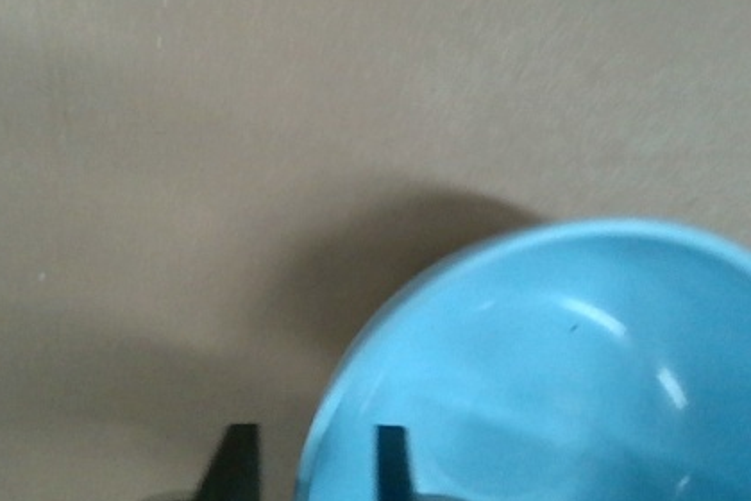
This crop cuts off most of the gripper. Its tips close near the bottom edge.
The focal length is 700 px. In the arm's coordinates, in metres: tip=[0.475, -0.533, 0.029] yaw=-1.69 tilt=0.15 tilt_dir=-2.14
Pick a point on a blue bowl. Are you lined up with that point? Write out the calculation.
Blue bowl: at (624, 380)
Going straight down, the gripper lands at: (314, 493)
Offset right in the image ≈ 0.088 m
Offset up in the image ≈ 0.016 m
Image right, in the arm's axes = (cos(yaw), sin(yaw)) = (cos(-1.69), sin(-1.69)) = (-0.119, -0.993)
Image up, in the arm's axes = (-sin(yaw), cos(yaw)) = (0.993, -0.119)
Move = offset right × image right + offset up × image up = 0.088 × (-0.119, -0.993) + 0.016 × (0.993, -0.119) = (0.005, -0.089) m
New position = tip + move = (0.475, -0.533) + (0.005, -0.089) = (0.480, -0.622) m
Length of the move = √(0.005² + (-0.089)²) = 0.089 m
Lined up (within 0.02 m)? 0.089 ≥ 0.02, so no
